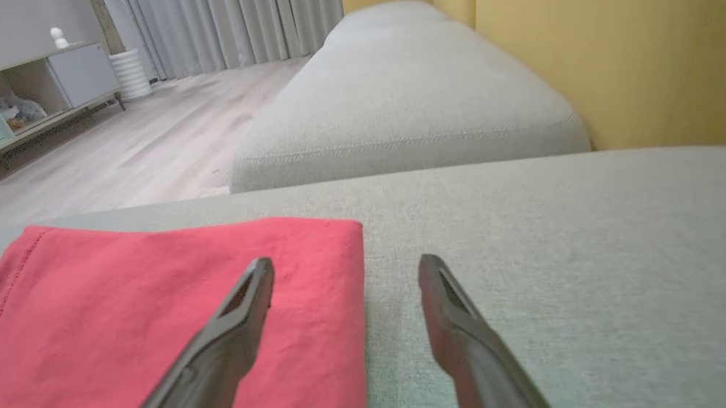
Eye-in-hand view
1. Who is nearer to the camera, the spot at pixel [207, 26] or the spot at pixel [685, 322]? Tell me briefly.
The spot at pixel [685, 322] is nearer.
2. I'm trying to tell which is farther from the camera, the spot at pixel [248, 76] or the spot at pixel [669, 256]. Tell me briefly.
My answer is the spot at pixel [248, 76].
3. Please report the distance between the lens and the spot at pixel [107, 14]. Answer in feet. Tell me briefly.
Its depth is about 8.9 feet.
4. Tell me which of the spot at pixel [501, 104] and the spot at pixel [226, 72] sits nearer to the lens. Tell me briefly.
The spot at pixel [501, 104] is the nearer one.
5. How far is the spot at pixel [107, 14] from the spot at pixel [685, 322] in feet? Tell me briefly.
Close to 11.8 feet.
